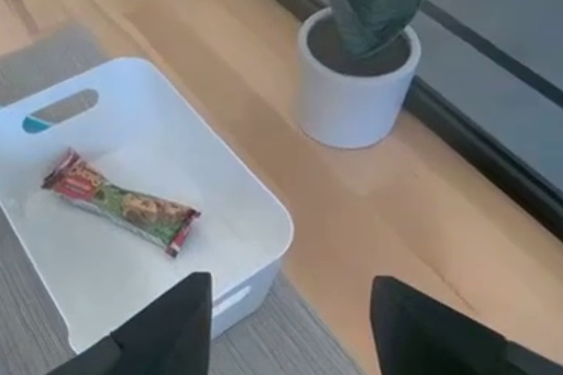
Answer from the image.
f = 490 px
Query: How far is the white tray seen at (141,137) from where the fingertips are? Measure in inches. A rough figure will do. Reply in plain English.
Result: The distance separating the white tray seen at (141,137) from the fingertips is 12 inches.
